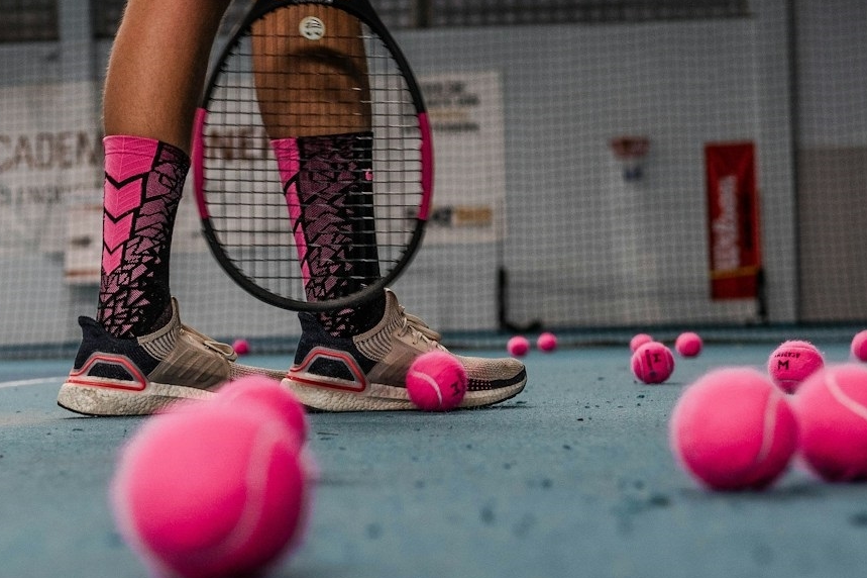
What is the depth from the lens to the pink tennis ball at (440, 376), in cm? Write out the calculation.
Opposite edges: (405, 380), (468, 380)
Physical span parallel to the image plane ≈ 10.0 cm
Span in pixels = 468 − 405 = 63 px
Focal length ≈ 1470 px
Distance from the camera = focal length × physical span / span in pixels = 1470 × 10.0 / 63 = 233.3 cm
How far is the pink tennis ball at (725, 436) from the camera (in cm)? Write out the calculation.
Opposite edges: (668, 430), (797, 430)
Physical span parallel to the image plane ≈ 11.2 cm
Span in pixels = 797 − 668 = 129 px
Distance from the camera = focal length × physical span / span in pixels = 1470 × 11.2 / 129 = 127.6 cm
